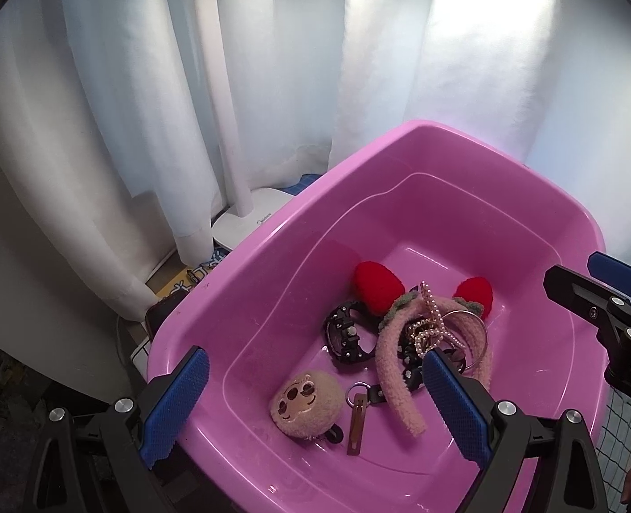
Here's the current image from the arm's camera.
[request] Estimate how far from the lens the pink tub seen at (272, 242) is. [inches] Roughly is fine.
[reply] Close to 6 inches.
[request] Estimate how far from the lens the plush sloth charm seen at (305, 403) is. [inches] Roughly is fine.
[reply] Close to 8 inches.
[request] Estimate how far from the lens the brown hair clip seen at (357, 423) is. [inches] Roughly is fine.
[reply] Close to 9 inches.
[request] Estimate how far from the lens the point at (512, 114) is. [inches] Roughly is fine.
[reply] Close to 8 inches.
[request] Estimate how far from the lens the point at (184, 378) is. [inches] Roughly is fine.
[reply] Close to 3 inches.
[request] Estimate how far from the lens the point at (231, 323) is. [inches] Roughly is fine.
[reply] Close to 6 inches.
